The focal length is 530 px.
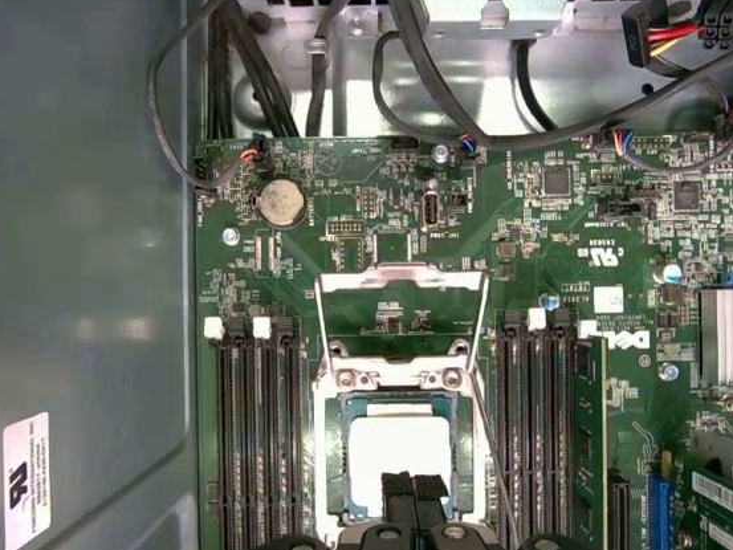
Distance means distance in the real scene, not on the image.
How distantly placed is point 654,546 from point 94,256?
25.2 cm

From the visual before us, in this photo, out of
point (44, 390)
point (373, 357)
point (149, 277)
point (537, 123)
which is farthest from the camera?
point (537, 123)

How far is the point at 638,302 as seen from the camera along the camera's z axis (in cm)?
23.0

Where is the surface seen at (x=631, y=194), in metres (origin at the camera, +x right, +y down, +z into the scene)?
(0.118, -0.036, 0.231)

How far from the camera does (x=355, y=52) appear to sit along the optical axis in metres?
0.252

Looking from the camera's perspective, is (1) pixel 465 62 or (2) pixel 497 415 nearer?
(2) pixel 497 415

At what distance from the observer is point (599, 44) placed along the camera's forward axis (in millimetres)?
248

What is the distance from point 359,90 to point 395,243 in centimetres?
7.7

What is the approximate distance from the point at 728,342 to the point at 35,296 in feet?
0.828

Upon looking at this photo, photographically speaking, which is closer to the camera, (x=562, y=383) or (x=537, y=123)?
(x=562, y=383)

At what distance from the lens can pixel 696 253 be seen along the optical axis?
22.9cm

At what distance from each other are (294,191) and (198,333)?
0.253 ft

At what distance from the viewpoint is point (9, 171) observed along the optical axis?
4.93 inches

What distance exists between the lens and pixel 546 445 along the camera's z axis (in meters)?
0.226

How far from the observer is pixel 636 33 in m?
0.195

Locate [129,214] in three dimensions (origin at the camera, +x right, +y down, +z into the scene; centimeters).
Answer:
(-8.2, -2.1, 18.4)

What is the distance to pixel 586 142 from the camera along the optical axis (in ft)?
0.764

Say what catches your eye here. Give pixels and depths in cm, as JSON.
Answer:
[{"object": "cpu cover", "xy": [403, 280], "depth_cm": 23.6}]
